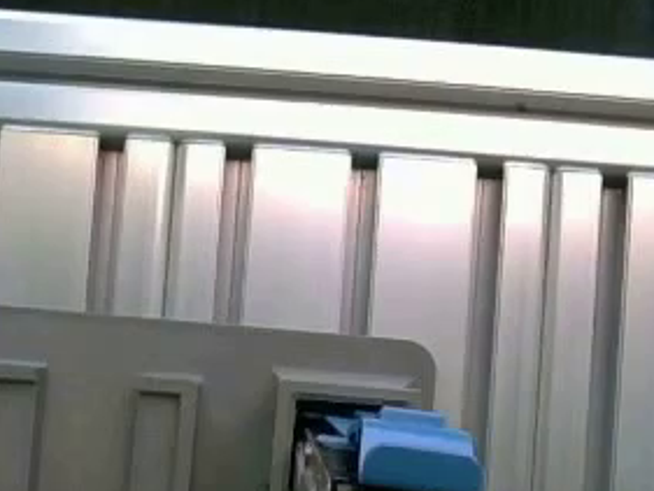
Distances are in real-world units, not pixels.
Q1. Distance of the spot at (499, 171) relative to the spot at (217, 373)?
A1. Looks like 10.9 centimeters.

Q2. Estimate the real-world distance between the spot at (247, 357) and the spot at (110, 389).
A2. Straight line: 4.2 centimeters.

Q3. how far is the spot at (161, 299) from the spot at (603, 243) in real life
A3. My estimate is 14.0 centimeters.

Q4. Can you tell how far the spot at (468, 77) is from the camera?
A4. I'd estimate 29.6 centimeters.

